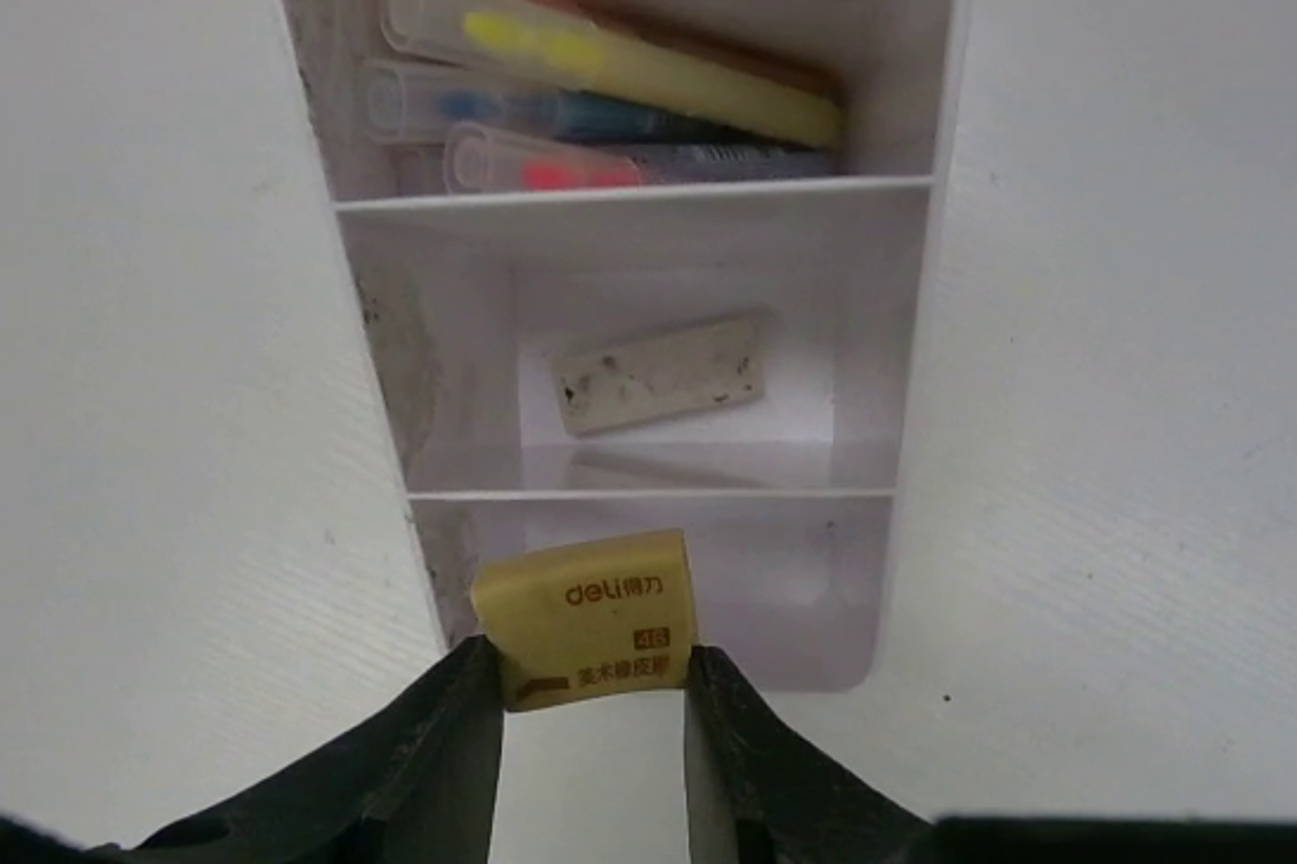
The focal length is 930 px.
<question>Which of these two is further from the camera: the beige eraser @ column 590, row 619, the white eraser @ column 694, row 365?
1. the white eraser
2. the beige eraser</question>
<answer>1</answer>
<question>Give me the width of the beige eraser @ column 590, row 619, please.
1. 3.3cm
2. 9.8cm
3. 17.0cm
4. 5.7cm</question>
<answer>1</answer>
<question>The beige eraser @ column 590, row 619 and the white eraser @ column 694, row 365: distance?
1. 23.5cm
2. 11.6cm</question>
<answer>2</answer>
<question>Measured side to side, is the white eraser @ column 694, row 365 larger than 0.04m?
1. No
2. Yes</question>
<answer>1</answer>
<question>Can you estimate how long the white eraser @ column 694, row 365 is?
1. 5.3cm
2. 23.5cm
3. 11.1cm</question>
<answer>1</answer>
